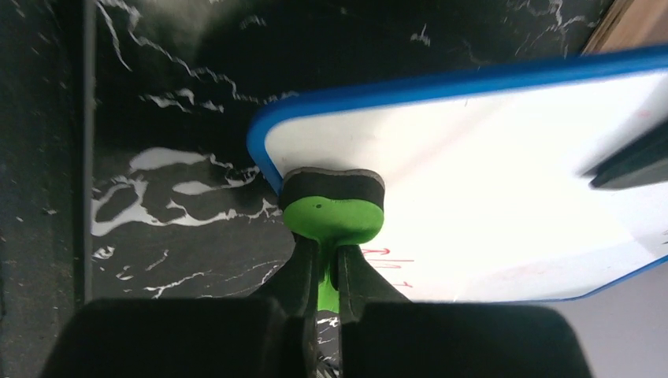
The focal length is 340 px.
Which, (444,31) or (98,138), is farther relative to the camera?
(444,31)

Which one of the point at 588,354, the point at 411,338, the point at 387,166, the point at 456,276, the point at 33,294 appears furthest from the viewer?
the point at 588,354

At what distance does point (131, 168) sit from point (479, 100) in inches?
4.56

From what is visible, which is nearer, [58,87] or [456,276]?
[58,87]

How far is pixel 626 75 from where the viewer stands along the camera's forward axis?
85 mm

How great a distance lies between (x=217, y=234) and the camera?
0.17 metres

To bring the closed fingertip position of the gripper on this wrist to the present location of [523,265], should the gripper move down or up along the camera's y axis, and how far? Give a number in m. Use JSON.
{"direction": "down", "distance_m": 0.029}

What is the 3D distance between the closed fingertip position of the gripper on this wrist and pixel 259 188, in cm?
3.7

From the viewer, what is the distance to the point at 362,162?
0.12 m

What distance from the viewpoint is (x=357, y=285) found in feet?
0.28

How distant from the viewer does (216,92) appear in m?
0.12

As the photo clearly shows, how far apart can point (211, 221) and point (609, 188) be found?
16.2 cm

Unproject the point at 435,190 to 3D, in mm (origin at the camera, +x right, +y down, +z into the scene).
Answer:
(39, -1, 134)

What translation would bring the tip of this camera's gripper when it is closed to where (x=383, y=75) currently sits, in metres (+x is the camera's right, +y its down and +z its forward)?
(0.031, -0.074, 0.017)

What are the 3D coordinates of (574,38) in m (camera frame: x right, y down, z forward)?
(0.186, -0.120, 0.262)

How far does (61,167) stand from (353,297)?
0.384 feet

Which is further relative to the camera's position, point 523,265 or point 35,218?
point 523,265

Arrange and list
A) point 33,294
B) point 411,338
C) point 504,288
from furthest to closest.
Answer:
1. point 504,288
2. point 33,294
3. point 411,338

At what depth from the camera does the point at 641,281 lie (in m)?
0.55

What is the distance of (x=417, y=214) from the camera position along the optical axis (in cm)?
15.3

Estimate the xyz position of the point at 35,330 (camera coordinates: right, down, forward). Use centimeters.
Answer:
(-13.9, 6.4, 15.7)

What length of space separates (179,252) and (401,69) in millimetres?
139

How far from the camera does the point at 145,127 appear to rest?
11.4cm

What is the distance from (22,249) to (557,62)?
193mm

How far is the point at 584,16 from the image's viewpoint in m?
0.25

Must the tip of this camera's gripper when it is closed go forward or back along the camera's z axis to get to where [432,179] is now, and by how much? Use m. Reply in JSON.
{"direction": "back", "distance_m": 0.023}

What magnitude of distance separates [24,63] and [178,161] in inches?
2.00
